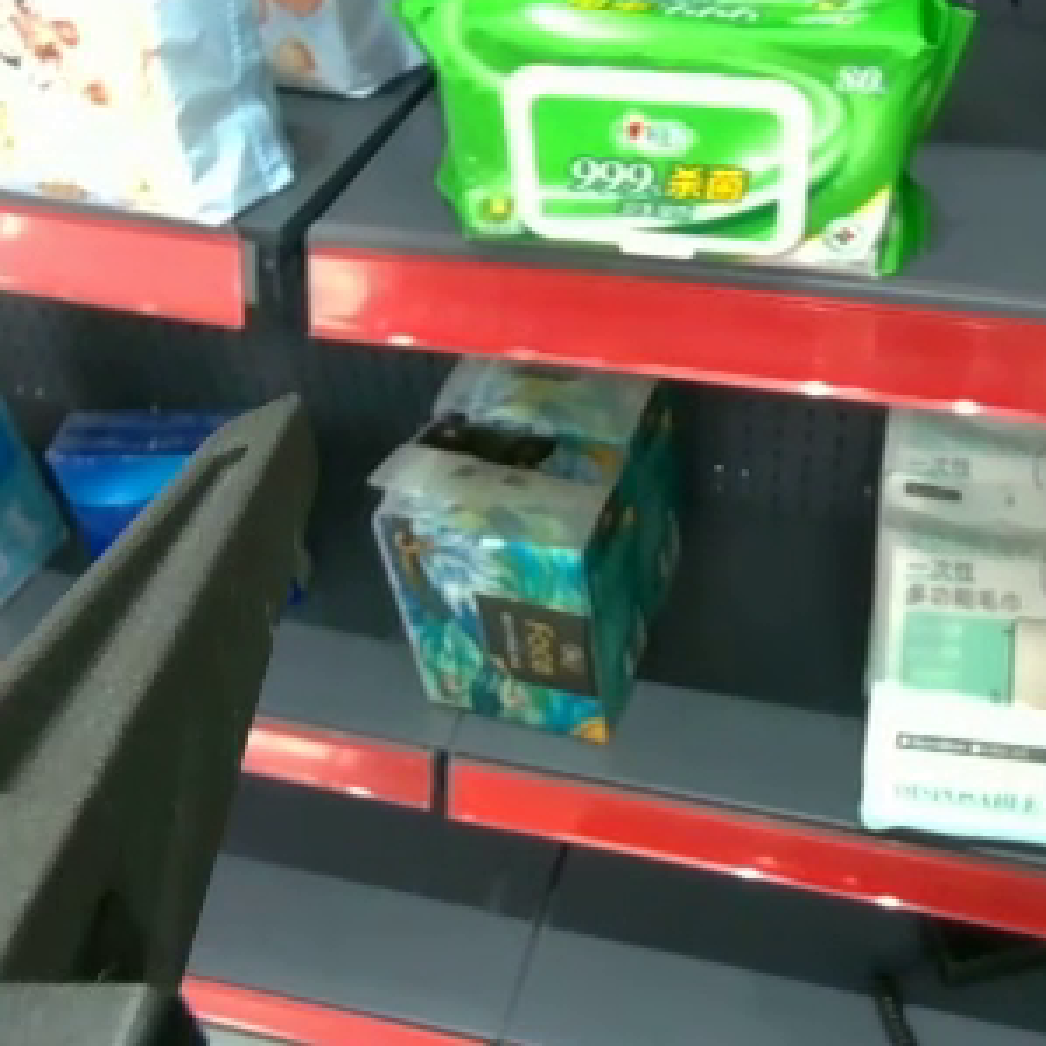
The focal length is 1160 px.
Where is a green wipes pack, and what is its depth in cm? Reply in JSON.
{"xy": [690, 110], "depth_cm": 41.6}
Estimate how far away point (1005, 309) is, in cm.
44.4
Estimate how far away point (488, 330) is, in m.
0.483
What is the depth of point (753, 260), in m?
0.458
